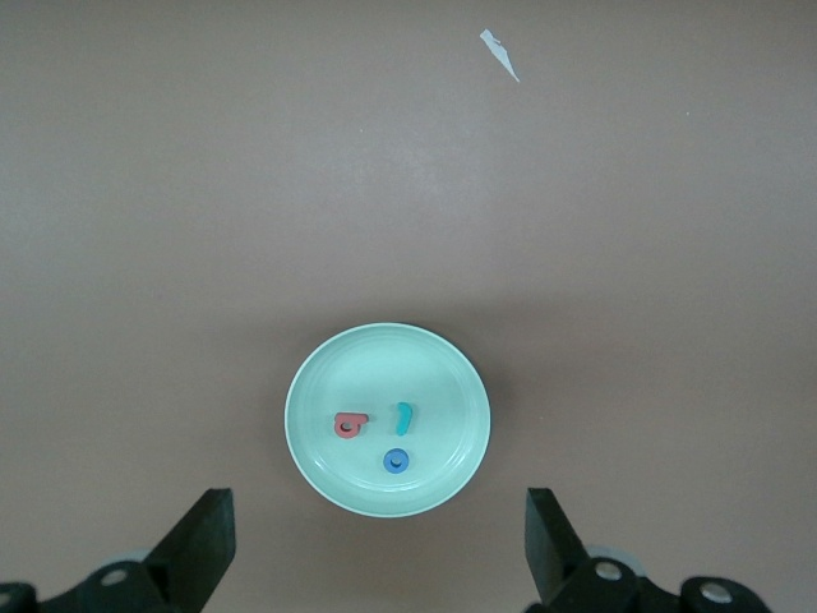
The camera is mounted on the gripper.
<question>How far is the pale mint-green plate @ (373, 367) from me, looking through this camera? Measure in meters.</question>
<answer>0.487 m</answer>
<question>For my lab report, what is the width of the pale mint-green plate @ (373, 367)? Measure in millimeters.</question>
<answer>196 mm</answer>
